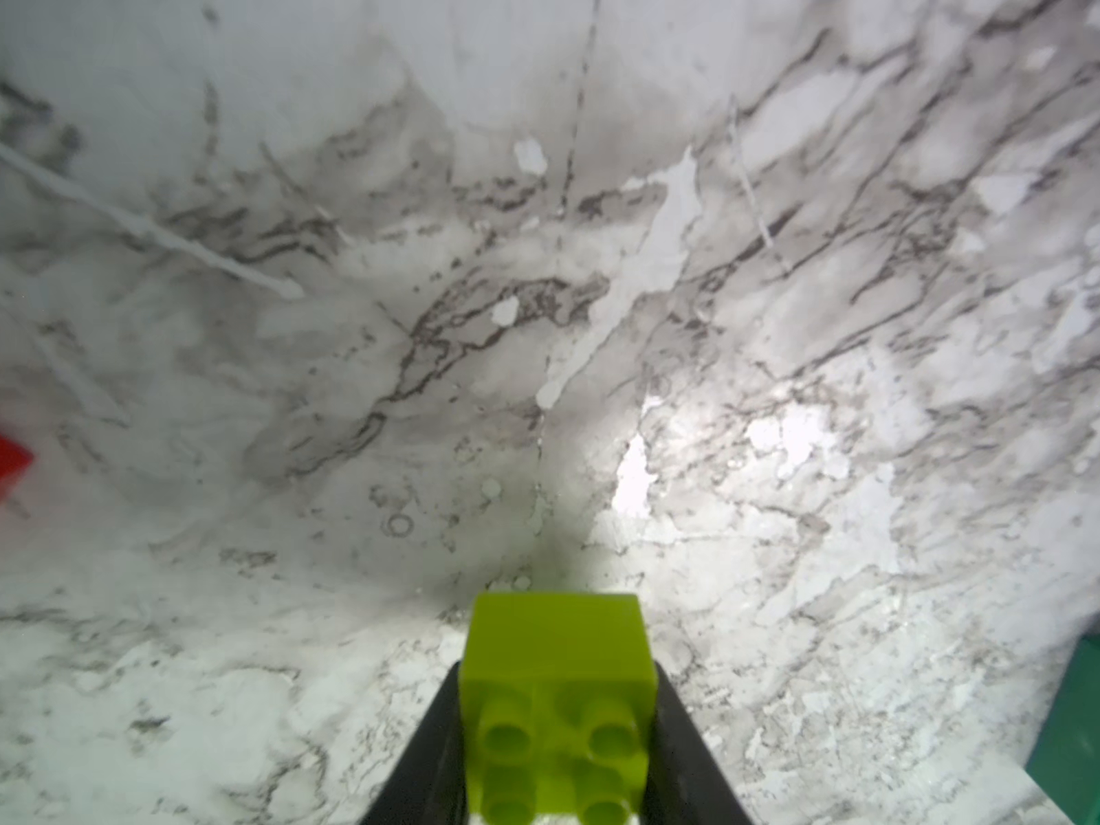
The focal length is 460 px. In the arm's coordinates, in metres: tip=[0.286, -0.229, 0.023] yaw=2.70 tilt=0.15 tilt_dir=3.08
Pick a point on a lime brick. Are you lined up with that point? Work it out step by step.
Lime brick: pixel (557, 672)
Spot straight below the gripper: (547, 682)
Error right in the image ≈ 0.000 m
Error up in the image ≈ 0.020 m
Image right, in the arm's axes = (cos(yaw), sin(yaw)) = (cos(2.70), sin(2.70)) = (-0.904, 0.427)
Image up, in the arm's axes = (-sin(yaw), cos(yaw)) = (-0.427, -0.904)
Move = error right × image right + error up × image up = 0.000 × (-0.904, 0.427) + 0.020 × (-0.427, -0.904) = (-0.009, -0.018) m
New position = tip + move = (0.286, -0.229) + (-0.009, -0.018) = (0.277, -0.247) m
Length of the move = √((-0.009)² + (-0.018)²) = 0.02012 m
Lined up (within 0.02 m)? 0.02012 ≥ 0.02, so no
